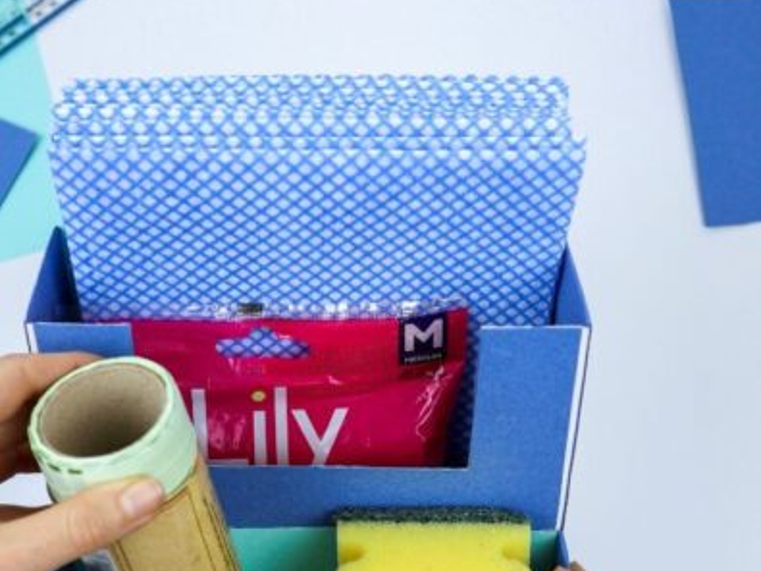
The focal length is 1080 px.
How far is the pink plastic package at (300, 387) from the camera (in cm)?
54.3
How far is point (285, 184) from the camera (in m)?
0.498
